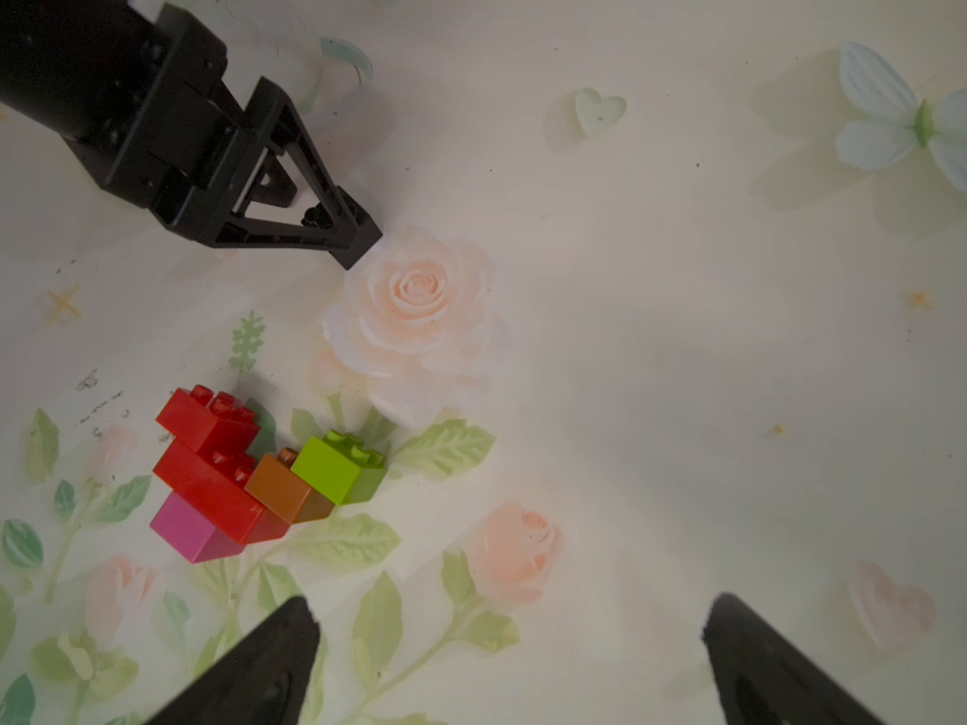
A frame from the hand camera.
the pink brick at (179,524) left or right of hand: left
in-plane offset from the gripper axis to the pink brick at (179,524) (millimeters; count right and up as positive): (-167, -64)
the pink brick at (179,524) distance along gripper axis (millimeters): 87
